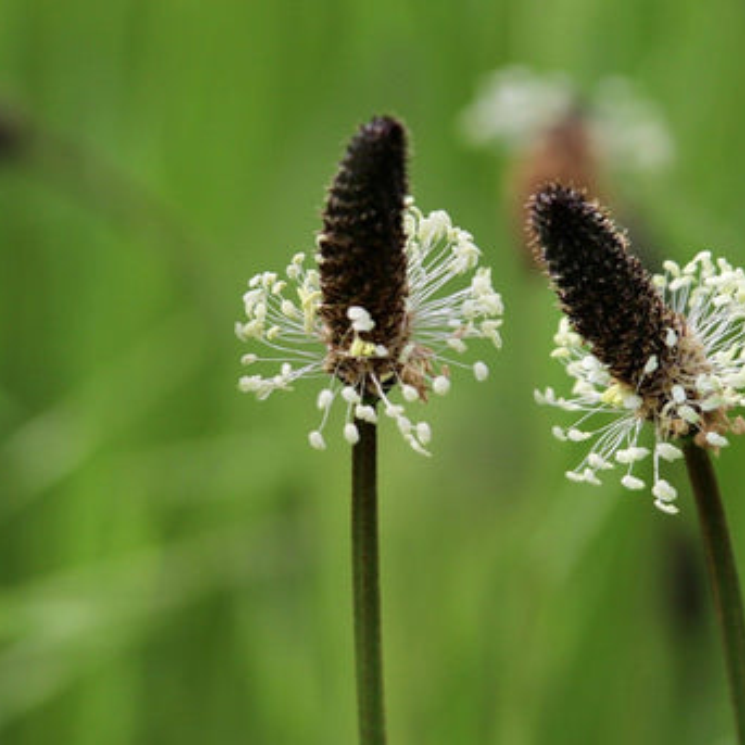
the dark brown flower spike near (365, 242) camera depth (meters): 0.16
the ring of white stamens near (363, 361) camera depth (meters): 0.18
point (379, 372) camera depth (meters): 0.18
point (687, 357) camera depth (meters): 0.19
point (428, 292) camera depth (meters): 0.19
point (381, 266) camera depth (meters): 0.17
